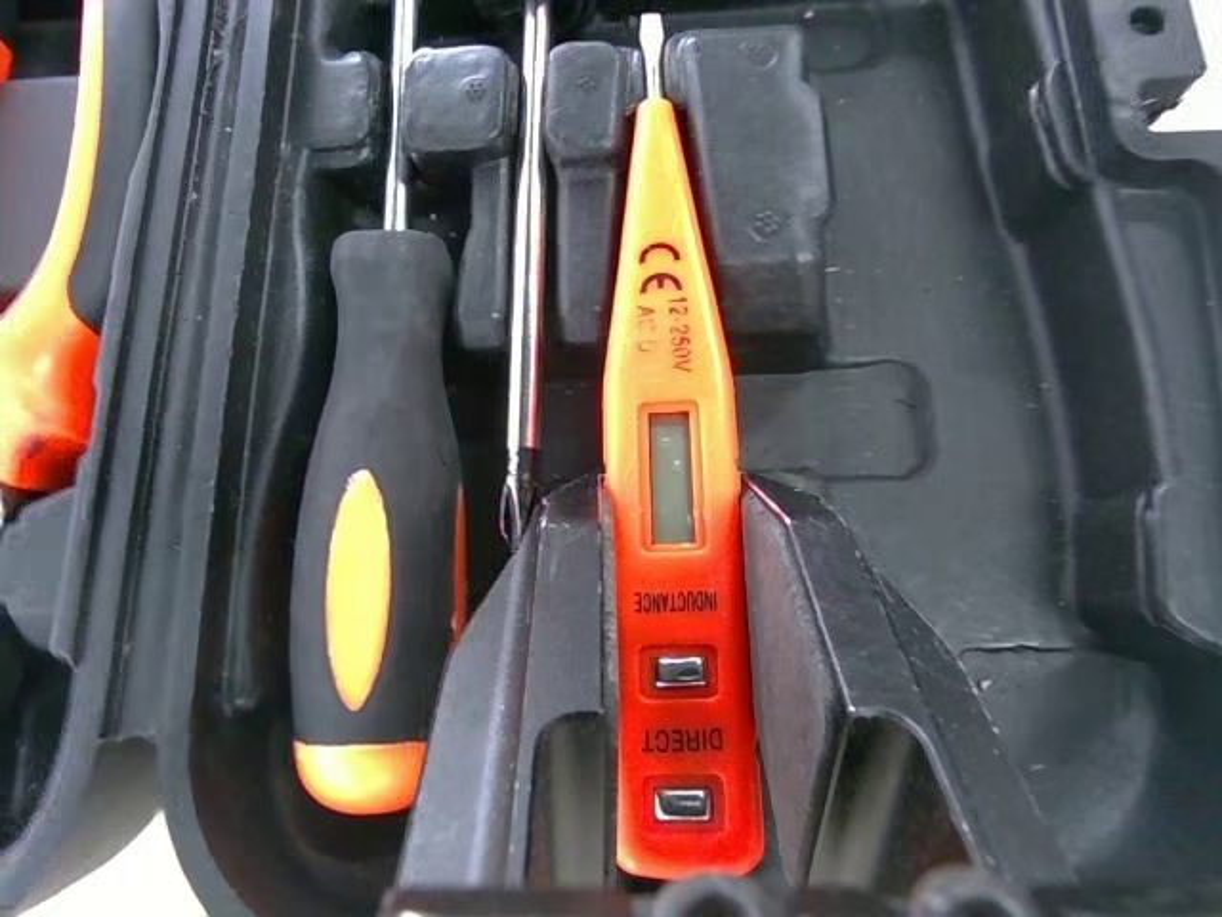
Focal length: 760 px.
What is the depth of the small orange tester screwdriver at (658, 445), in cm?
9.2
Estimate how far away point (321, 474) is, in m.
0.106
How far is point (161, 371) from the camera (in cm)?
11.0
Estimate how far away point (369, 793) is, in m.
0.097
